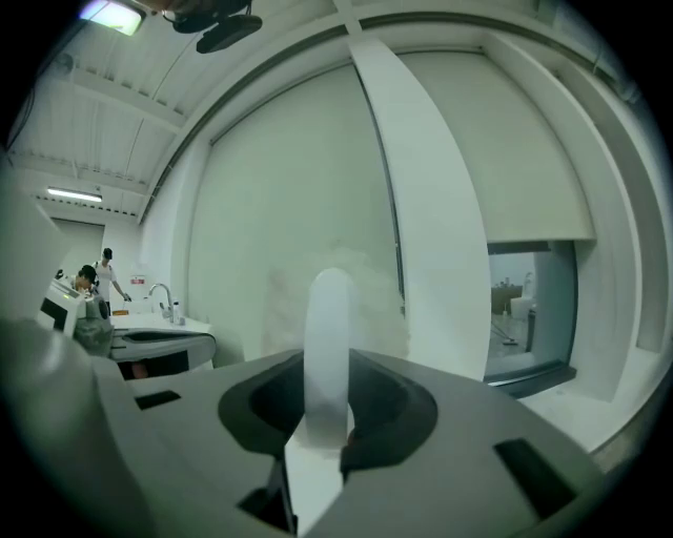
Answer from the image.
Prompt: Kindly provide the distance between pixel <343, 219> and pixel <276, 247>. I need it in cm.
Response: 33.5 cm

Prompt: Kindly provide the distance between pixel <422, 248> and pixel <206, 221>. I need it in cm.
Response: 139.8 cm

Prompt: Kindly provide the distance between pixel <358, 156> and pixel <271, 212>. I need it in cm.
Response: 49.0 cm

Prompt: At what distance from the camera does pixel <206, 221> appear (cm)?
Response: 98.8 cm

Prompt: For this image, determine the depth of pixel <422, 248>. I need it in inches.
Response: 14.0 in

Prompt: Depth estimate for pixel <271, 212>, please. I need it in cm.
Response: 73.7 cm

